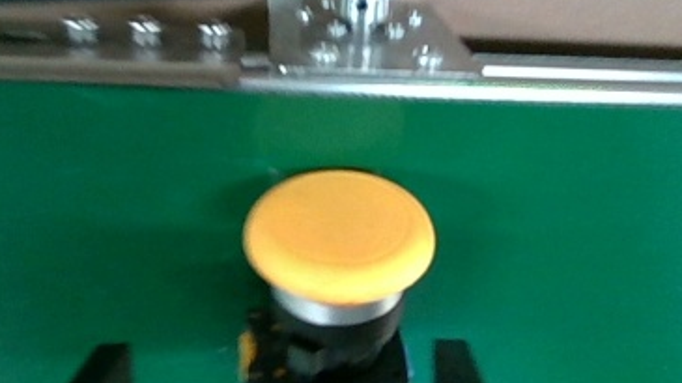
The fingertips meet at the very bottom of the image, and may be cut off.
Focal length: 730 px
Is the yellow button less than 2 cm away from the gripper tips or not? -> No.
